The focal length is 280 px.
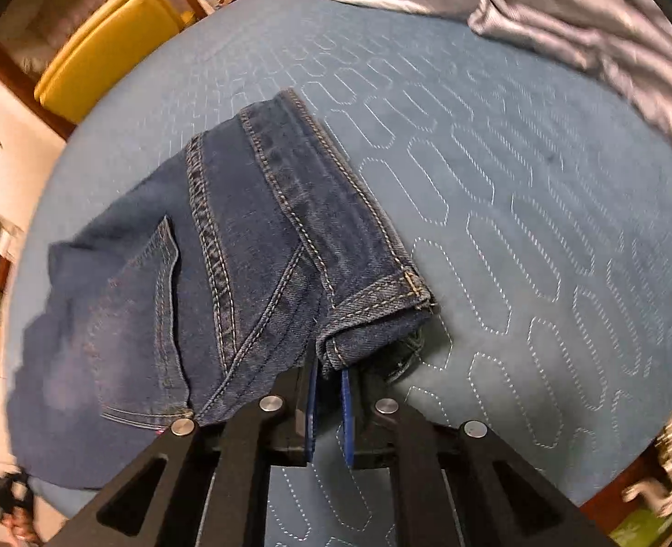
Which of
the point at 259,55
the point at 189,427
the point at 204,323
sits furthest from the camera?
the point at 259,55

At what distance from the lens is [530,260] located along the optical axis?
0.432 feet

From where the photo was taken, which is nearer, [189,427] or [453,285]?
[189,427]

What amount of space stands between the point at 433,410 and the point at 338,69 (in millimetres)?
310

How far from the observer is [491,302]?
0.432 ft

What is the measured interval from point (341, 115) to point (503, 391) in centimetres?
22.6

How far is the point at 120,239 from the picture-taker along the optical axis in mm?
218

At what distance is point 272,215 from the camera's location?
167 millimetres

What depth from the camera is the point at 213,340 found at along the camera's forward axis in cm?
15.1

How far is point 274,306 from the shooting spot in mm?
143

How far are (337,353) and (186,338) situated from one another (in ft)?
0.364

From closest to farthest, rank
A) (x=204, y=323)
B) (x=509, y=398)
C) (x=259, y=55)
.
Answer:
(x=509, y=398) < (x=204, y=323) < (x=259, y=55)

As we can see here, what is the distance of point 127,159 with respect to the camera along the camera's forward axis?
33.6cm

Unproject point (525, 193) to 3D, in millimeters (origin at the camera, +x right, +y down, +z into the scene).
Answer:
(120, -51, 145)

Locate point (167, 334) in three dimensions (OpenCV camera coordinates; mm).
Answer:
(-117, 42, 168)

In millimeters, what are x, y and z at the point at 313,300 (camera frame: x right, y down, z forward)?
(-11, 14, 144)

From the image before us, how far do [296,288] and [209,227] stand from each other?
82 millimetres

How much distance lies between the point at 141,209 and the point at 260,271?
15.3cm

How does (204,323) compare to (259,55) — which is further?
(259,55)

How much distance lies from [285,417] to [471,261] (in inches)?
4.82

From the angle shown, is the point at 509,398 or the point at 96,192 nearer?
the point at 509,398

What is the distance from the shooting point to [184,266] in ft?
0.589

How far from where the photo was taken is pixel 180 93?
363 millimetres
